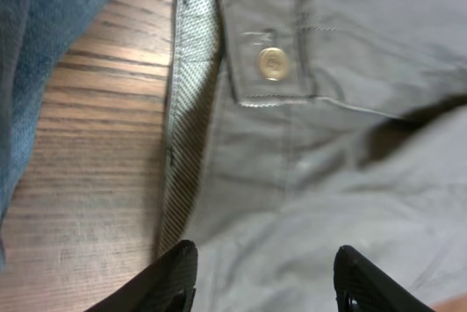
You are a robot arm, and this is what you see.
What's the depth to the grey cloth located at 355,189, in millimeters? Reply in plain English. The grey cloth located at 355,189 sits 199 millimeters from the camera.
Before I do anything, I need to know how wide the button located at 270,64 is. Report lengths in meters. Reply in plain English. The width of the button located at 270,64 is 0.017 meters.
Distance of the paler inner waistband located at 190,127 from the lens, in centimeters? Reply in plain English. The range from the camera to the paler inner waistband located at 190,127 is 14.3 centimeters.
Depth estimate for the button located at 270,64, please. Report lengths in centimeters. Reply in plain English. Seen from the camera, the button located at 270,64 lies at a depth of 14.9 centimeters.
